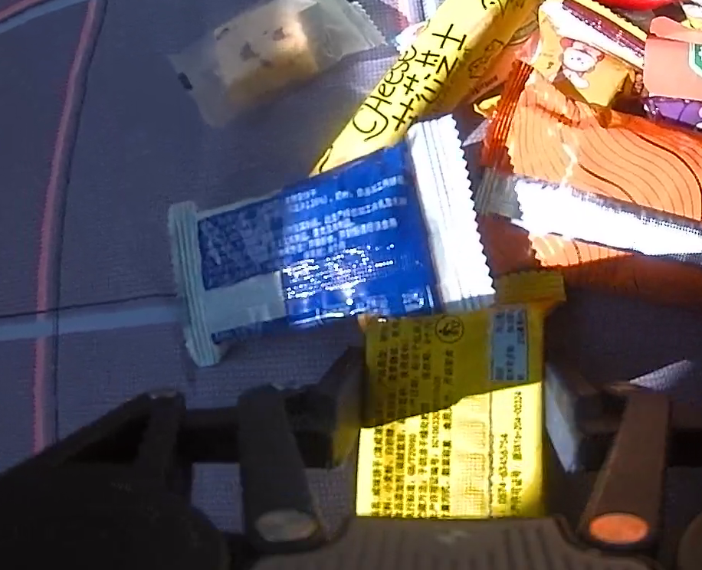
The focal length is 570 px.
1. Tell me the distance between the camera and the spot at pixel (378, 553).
2.3 in.
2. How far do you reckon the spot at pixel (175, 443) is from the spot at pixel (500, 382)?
I get 3.3 in.
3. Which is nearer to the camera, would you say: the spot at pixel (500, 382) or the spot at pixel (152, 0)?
The spot at pixel (500, 382), I think.
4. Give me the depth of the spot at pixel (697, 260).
About 5.7 in from the camera.
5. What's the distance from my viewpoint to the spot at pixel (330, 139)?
The camera is 7.8 in from the spot at pixel (330, 139).
